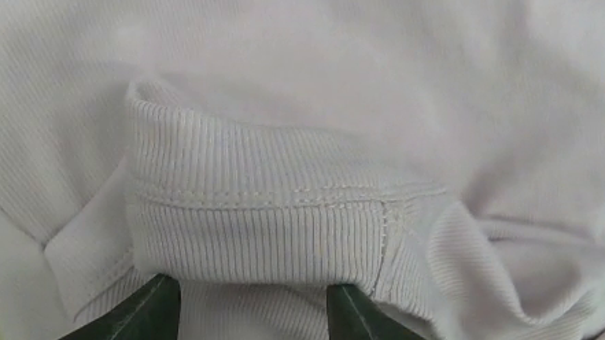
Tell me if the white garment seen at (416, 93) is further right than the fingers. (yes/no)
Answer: Yes
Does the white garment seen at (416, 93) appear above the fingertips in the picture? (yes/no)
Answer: Yes
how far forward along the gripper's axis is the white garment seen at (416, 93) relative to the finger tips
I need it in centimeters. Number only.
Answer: 9.3
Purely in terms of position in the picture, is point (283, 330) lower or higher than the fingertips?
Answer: Lower
